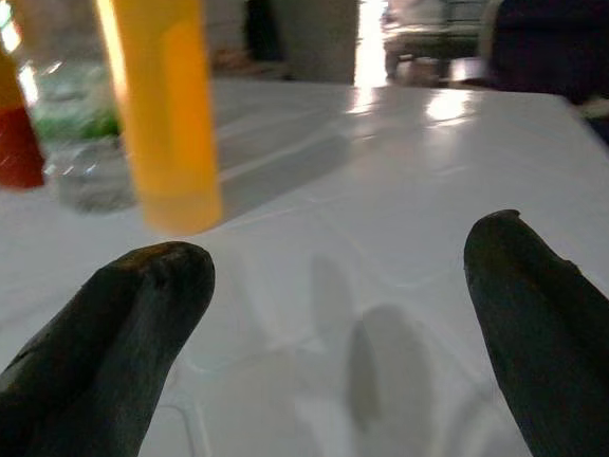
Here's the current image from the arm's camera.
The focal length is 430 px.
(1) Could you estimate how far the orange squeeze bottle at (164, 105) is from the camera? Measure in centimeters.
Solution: 21.9 cm
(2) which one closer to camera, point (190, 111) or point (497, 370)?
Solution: Point (497, 370)
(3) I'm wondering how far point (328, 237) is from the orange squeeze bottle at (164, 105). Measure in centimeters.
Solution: 12.0 cm
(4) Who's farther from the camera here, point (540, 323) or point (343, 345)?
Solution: Point (343, 345)
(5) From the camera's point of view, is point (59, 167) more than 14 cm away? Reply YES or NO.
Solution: YES
